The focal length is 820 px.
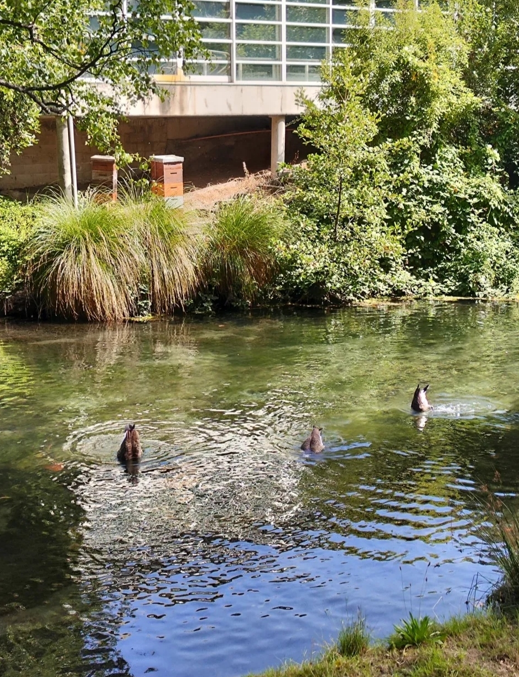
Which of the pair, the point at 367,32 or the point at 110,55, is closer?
the point at 110,55

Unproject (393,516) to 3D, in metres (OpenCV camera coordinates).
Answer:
(0.99, 1.32, 6.07)

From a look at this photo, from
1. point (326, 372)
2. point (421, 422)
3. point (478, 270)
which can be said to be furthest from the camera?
point (478, 270)

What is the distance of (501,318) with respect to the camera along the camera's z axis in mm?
13371

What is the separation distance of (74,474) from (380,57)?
11.6m

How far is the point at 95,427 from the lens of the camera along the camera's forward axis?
26.9 ft

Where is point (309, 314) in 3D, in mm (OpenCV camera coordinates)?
(842, -405, 13768)

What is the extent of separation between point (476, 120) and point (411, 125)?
1.89 m

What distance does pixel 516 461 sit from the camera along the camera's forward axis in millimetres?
7172

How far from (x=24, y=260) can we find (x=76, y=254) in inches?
38.0

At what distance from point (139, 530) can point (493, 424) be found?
155 inches

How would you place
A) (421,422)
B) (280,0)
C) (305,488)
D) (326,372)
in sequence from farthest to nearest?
(280,0) → (326,372) → (421,422) → (305,488)

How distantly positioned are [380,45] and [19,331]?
8928 mm

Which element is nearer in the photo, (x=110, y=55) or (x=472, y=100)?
(x=110, y=55)

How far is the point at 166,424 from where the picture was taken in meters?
8.28

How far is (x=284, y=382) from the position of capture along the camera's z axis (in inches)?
384

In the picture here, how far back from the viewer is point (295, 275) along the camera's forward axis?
13.9 metres

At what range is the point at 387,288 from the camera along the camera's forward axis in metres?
14.7

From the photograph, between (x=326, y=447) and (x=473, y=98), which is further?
(x=473, y=98)

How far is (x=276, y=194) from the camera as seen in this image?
16.7 meters

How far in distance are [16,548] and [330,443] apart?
3119 millimetres

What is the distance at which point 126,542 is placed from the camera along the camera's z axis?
5.75 m

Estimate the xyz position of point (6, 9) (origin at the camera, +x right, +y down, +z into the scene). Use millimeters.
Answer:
(-2594, -3378, 8349)
